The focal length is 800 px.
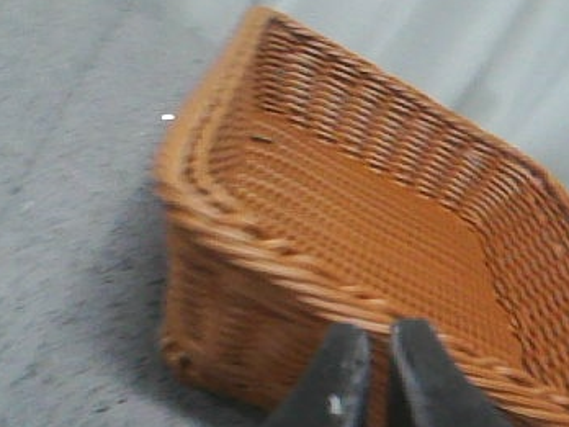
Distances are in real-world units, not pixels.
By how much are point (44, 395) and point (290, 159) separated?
0.255 m

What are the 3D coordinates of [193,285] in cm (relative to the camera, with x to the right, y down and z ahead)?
(-2.7, 2.1, 24.6)

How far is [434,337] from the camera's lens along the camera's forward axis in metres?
0.106

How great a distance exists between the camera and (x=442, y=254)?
47.5 cm

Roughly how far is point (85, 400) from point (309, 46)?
1.076ft

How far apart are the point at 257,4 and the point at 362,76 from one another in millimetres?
152

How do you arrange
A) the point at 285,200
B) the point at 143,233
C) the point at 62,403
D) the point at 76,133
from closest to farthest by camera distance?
the point at 62,403 < the point at 143,233 < the point at 76,133 < the point at 285,200

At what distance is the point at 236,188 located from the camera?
399mm

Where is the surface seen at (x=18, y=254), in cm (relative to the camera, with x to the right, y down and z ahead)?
(-8.9, 1.4, 28.8)

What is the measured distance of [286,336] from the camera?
244 millimetres

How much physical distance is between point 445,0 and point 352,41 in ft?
0.263

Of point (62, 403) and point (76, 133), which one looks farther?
point (76, 133)

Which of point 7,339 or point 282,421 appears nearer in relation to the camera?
point 282,421

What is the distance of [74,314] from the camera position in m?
0.275

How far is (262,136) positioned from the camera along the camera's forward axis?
0.473 meters

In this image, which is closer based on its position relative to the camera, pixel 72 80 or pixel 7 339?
pixel 7 339

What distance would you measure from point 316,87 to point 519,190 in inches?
6.14

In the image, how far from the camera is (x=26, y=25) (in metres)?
0.468

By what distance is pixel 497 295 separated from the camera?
1.535 feet

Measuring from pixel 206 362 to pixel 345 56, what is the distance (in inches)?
12.07

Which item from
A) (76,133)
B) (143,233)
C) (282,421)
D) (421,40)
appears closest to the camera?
(282,421)

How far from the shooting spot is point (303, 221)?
408 mm

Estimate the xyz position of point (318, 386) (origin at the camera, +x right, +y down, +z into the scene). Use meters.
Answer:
(0.004, 0.019, 0.091)
